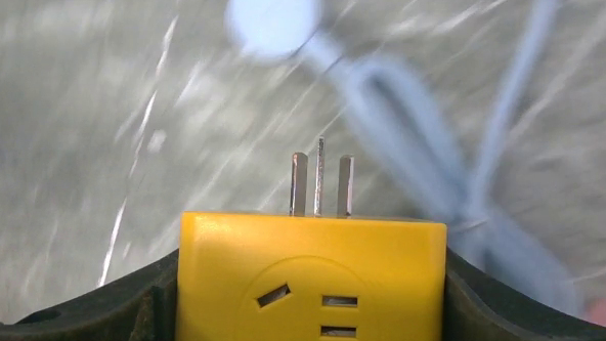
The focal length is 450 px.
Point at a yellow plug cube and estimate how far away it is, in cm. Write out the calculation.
Pixel: (313, 254)
Edge pixels: (177, 319), (440, 330)
Size in pixels = √((440 − 177)² + (330 − 319)²) = 263 px
Real size ≈ 5.7 cm
Distance = focal length × real size / size in pixels = 450 × 5.7 / 263 = 9.8 cm
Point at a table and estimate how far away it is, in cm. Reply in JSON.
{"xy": [16, 90], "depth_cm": 23.5}
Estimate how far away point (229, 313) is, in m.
0.09
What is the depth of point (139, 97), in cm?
23.2
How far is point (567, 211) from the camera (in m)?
0.22
